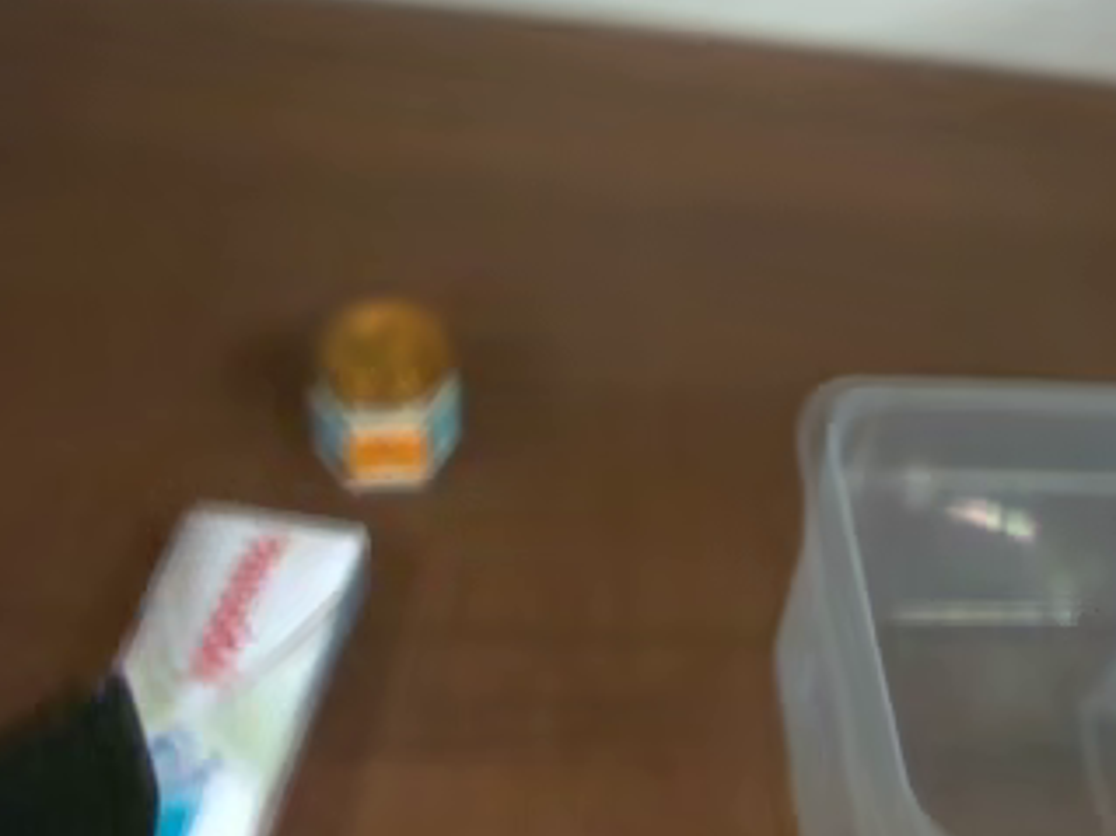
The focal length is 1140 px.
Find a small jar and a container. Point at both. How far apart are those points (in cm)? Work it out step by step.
Small jar: at (383, 393), depth ≈ 34.1 cm
Container: at (1093, 547), depth ≈ 34.5 cm
Offset across the image ≈ 22.0 cm
Depth offset = 34.5 - 34.1 = 0.4 cm
Distance = √(offset across the image² + depth offset²) = √(22.0² + 0.4²) = 22.0 cm
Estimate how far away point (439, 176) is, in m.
0.50
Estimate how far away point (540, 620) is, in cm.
34.3
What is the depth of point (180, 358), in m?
0.40
